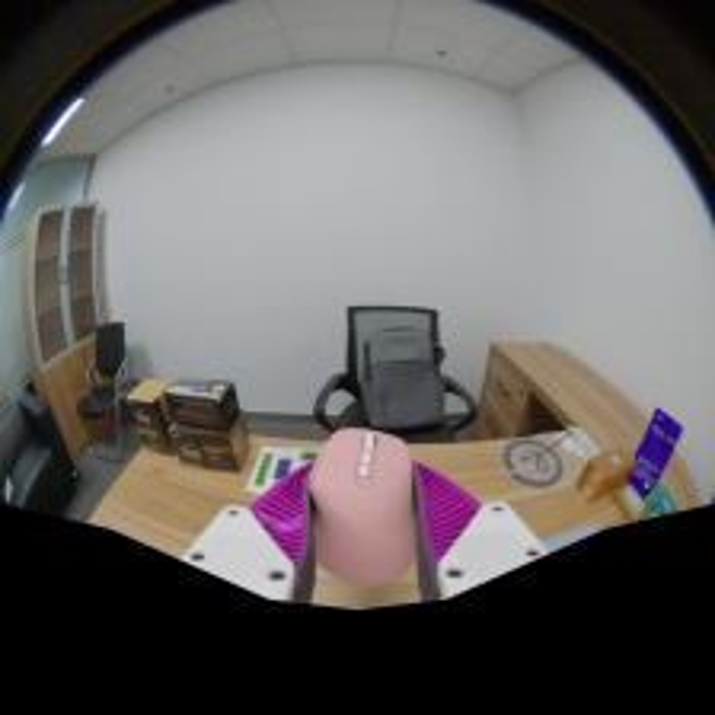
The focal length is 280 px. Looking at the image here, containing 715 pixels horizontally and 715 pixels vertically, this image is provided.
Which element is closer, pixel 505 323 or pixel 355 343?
pixel 355 343

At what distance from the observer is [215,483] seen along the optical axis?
0.451m

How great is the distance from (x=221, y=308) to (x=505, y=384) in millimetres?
1677

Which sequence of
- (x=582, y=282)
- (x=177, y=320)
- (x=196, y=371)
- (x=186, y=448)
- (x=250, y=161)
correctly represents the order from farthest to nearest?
(x=196, y=371), (x=177, y=320), (x=250, y=161), (x=582, y=282), (x=186, y=448)

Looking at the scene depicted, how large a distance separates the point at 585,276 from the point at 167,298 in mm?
2564

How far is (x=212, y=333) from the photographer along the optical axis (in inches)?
66.89

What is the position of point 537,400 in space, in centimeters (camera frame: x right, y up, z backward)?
(71.3, -17.4, -93.2)

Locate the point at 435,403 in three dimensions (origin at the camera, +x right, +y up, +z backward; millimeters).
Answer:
(311, -188, -1081)

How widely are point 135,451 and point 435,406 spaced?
198.9 centimetres

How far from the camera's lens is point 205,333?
1.699 m

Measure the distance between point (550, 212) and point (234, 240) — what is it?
1.943m

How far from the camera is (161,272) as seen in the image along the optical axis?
1.528 meters

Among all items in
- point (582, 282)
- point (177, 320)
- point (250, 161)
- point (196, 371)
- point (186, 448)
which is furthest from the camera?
point (196, 371)

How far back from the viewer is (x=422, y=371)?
1.125 m

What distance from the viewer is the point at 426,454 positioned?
562mm

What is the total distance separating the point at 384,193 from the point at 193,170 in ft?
4.207

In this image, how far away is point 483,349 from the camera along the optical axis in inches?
68.66

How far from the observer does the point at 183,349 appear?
5.709ft

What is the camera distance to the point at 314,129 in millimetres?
1222

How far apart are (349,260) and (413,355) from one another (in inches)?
28.85

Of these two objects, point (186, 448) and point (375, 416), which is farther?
point (375, 416)

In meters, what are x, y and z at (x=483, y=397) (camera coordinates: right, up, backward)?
(0.658, -0.213, -1.353)

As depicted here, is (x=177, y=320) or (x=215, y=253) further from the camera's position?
(x=177, y=320)
